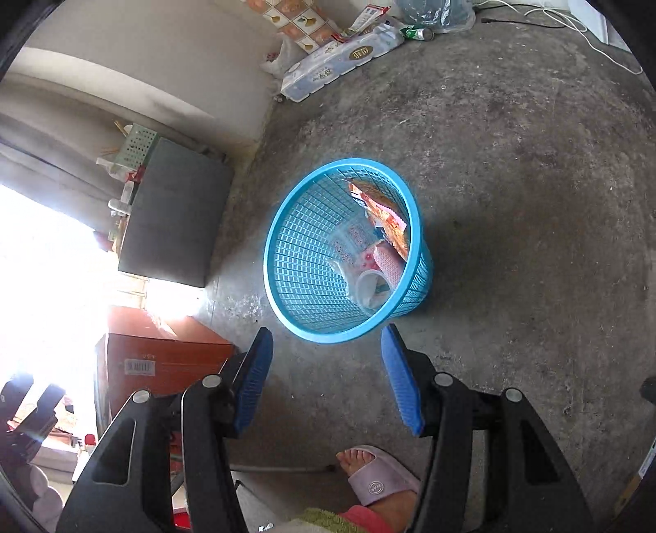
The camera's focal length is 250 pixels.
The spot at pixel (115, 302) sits 170.4cm from the camera.
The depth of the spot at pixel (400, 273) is 37.2cm.
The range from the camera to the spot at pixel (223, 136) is 97.1cm.
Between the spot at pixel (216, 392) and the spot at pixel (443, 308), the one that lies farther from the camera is the spot at pixel (443, 308).
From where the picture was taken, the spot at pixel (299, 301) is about 39.7cm away.
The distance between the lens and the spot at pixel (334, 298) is 45.9cm.
